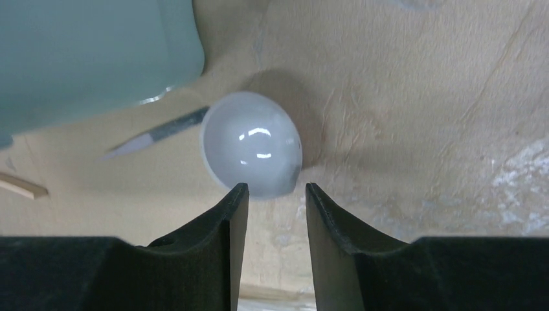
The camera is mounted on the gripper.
<question>If the metal tweezers located at (x=162, y=133) were reflected across the gripper in the camera view, which side of the gripper would it end up on, right or left?</question>
<answer>right</answer>
<question>I want to add a text label beside the metal tweezers located at (x=162, y=133) on its side away from the gripper. Should it go to the right or left of the metal tweezers located at (x=162, y=133)?</question>
<answer>left</answer>
